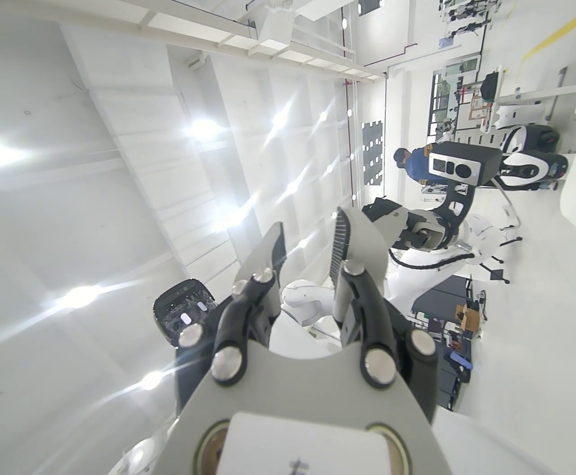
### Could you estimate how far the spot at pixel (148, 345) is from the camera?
3711 millimetres

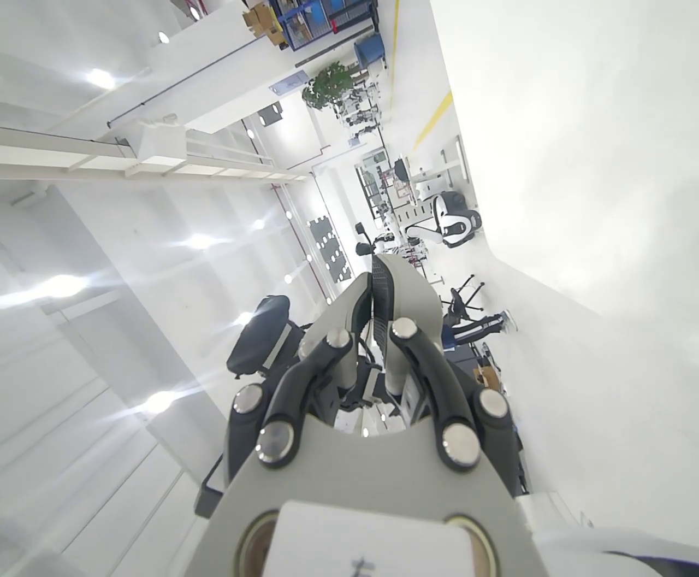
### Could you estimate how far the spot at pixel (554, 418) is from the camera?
2385 millimetres

